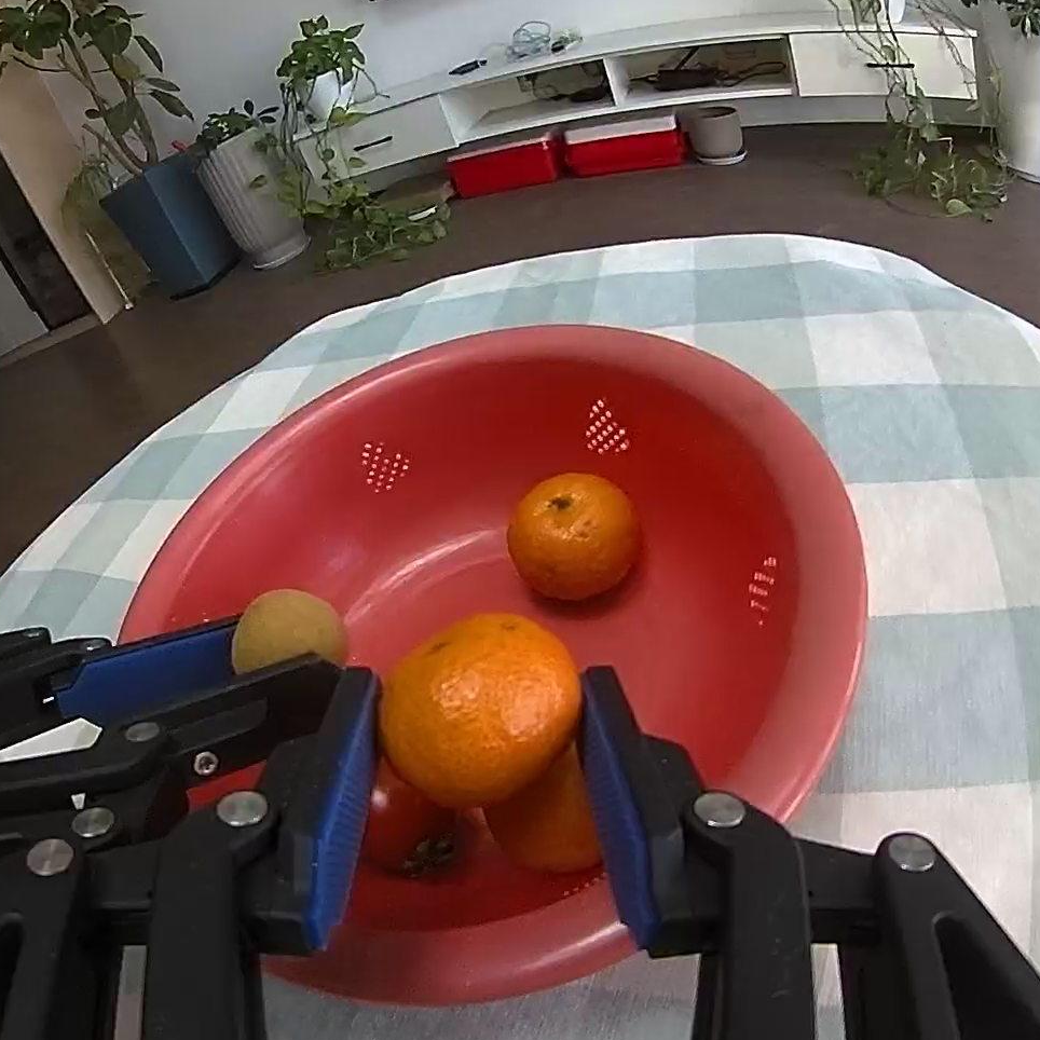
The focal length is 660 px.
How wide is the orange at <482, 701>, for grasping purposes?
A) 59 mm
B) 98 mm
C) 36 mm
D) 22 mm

C) 36 mm

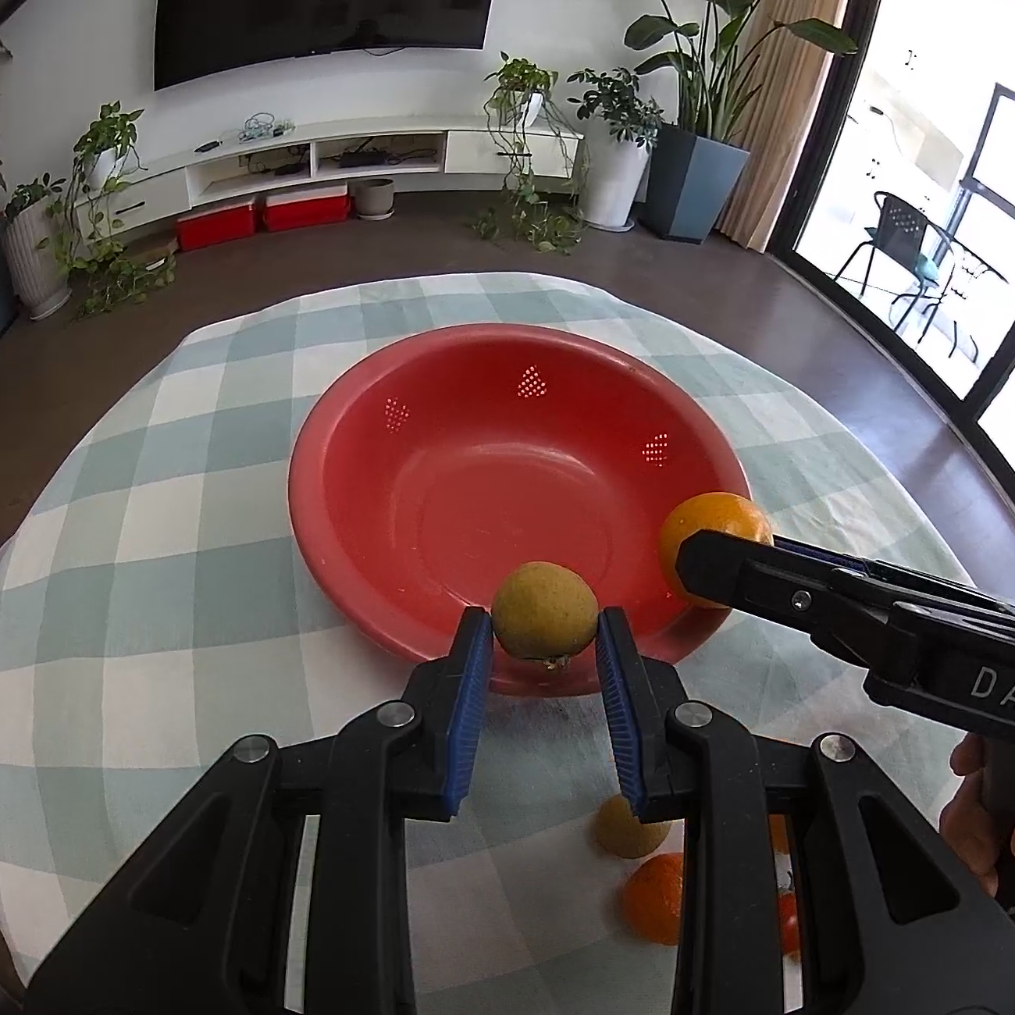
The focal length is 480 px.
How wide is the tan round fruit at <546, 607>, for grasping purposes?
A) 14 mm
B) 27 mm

B) 27 mm

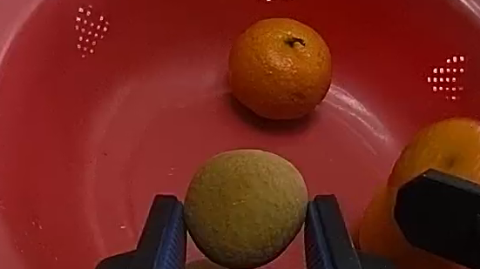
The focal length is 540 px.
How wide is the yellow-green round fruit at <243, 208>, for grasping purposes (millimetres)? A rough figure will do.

26 mm.

